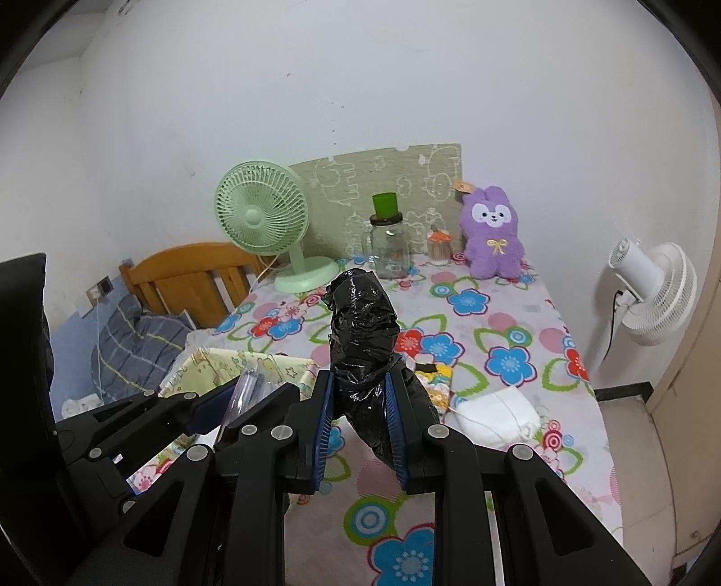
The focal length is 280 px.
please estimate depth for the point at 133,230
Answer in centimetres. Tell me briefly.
It's roughly 90.4 cm from the lens.

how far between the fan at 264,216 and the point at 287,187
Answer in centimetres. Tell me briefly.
About 7.3 cm apart.

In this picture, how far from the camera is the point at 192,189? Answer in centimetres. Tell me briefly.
Roughly 74.3 cm.

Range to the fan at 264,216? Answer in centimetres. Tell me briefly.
About 50.2 cm.

